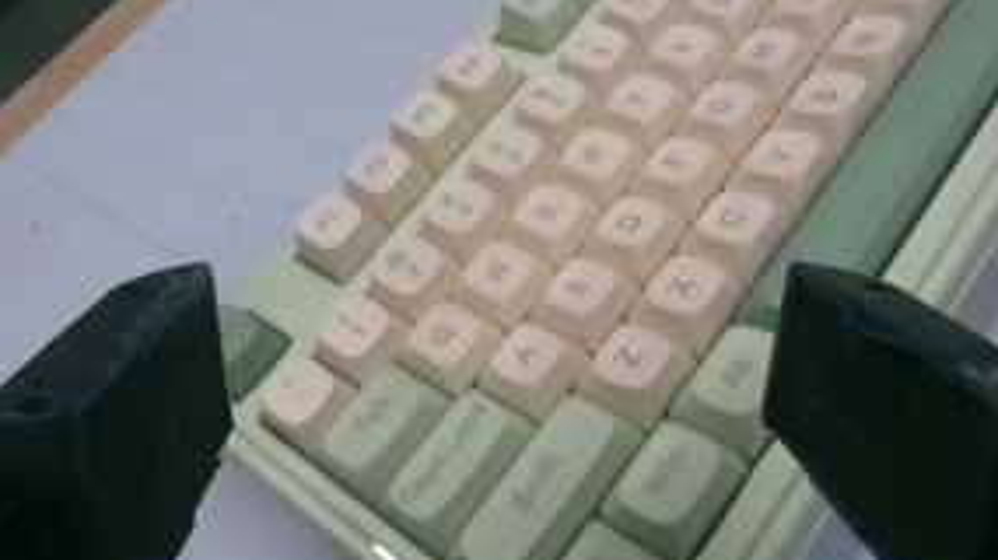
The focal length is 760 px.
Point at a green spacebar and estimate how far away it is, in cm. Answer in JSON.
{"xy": [859, 222], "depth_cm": 14.7}
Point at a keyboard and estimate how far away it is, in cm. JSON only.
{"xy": [719, 110], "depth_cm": 17.1}
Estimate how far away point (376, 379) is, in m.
0.162
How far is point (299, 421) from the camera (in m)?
0.161
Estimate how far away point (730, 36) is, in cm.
18.7
